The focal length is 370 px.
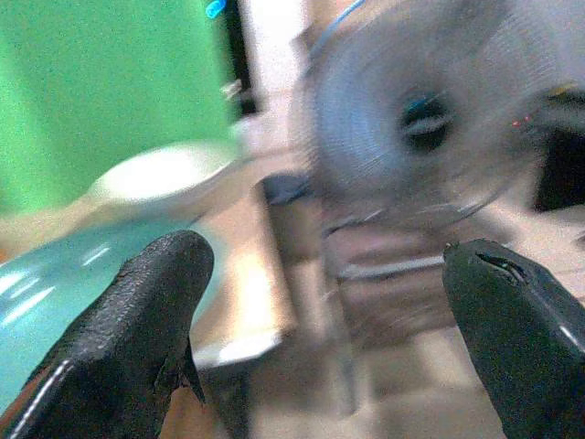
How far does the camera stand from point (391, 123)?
63.0 cm

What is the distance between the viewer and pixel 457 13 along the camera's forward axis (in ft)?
1.908

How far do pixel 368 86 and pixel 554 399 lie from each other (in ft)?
2.024

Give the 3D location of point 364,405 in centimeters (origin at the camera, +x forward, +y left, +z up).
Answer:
(83.9, -15.5, -42.2)

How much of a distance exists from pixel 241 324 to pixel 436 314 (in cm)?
52.4

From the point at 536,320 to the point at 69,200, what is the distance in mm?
548

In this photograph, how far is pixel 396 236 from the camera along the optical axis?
81.0 cm

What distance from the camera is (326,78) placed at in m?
0.640

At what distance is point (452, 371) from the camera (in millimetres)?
868

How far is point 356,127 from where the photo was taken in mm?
658

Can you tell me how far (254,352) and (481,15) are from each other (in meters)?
0.622

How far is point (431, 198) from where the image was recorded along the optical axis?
2.676 ft

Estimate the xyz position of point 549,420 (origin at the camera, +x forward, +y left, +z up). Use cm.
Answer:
(6.3, -4.3, -3.4)

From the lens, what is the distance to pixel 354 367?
2.581 ft

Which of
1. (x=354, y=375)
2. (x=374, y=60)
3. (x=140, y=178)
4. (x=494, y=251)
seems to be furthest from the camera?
(x=354, y=375)

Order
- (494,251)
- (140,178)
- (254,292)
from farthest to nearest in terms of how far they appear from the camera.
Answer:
(140,178) > (254,292) > (494,251)

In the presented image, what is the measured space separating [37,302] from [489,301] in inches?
13.24

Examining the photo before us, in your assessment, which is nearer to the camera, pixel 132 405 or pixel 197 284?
pixel 132 405

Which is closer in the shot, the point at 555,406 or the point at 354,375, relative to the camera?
the point at 555,406

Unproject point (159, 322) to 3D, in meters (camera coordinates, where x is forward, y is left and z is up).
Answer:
(0.070, 0.026, -0.019)

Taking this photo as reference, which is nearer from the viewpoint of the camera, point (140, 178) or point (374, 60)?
point (140, 178)

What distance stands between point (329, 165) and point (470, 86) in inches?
11.25

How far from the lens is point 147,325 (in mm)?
65
